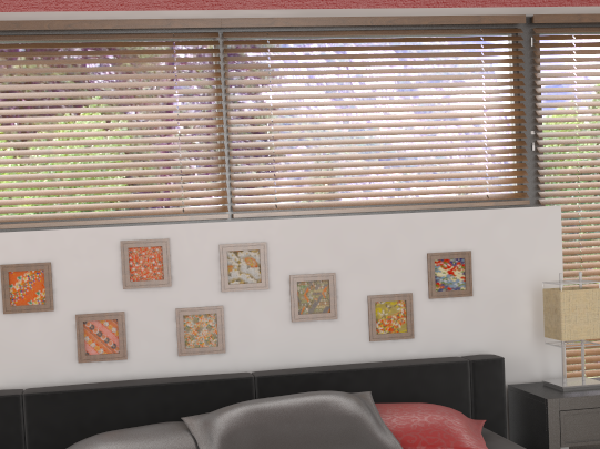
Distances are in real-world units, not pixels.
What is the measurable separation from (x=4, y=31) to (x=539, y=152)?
8.16ft

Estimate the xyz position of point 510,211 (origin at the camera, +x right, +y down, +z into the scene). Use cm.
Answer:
(93, -6, 438)

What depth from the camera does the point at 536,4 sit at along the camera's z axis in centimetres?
452

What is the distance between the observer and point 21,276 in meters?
3.97

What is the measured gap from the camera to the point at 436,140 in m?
4.60

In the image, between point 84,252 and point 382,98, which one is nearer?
point 84,252

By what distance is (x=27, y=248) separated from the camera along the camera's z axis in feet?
13.1

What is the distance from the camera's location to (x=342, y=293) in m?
4.23

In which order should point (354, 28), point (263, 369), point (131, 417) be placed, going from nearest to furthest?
point (131, 417) → point (263, 369) → point (354, 28)

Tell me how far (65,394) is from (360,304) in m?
1.30

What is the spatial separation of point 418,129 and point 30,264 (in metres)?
1.86

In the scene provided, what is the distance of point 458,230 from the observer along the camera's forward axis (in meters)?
4.34

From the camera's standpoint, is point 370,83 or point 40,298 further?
point 370,83

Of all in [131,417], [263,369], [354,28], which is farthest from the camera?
[354,28]

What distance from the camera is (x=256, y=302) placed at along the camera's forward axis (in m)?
4.16

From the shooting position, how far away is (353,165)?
453 cm

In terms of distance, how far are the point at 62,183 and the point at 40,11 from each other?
2.37 ft

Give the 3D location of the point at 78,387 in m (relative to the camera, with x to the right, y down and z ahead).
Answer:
(-0.88, 0.65, 3.85)

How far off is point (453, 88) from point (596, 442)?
1.76m

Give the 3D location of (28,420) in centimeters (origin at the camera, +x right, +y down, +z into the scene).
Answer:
(-106, 77, 379)

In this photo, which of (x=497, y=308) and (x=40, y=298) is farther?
(x=497, y=308)

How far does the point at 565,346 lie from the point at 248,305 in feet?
4.76

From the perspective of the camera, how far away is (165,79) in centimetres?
444
